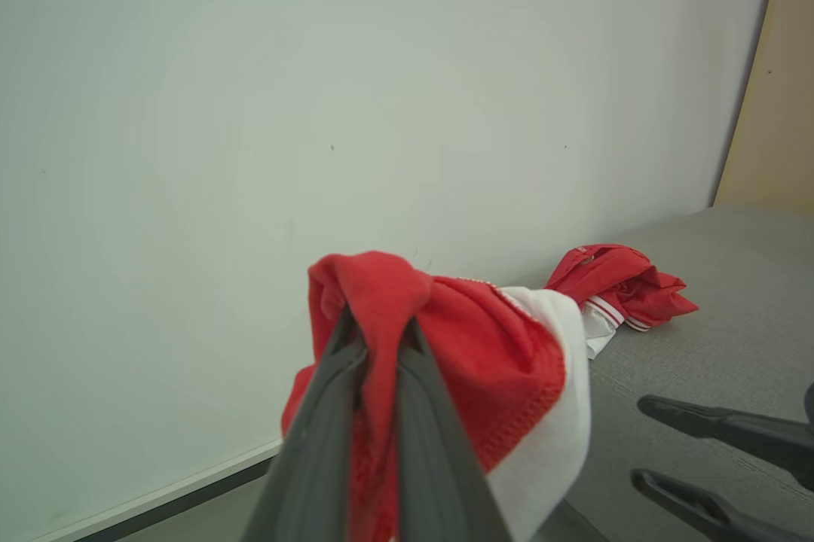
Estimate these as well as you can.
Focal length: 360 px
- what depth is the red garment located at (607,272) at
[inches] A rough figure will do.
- 19 in or so.
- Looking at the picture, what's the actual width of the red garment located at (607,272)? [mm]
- About 92 mm.
